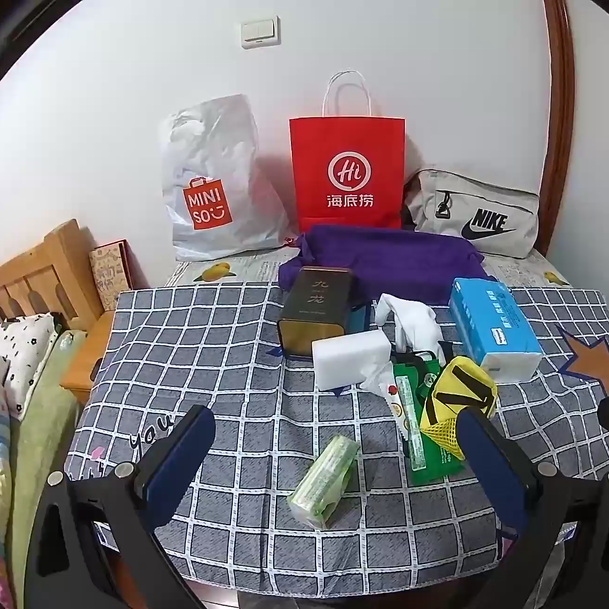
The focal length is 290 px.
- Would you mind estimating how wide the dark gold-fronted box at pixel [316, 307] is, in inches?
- 3.1 inches
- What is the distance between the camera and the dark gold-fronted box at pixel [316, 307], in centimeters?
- 33.8 centimeters
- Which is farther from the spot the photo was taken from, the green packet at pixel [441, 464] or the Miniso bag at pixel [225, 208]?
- the Miniso bag
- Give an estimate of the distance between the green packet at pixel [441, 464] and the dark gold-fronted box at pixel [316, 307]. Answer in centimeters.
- 22.2 centimeters
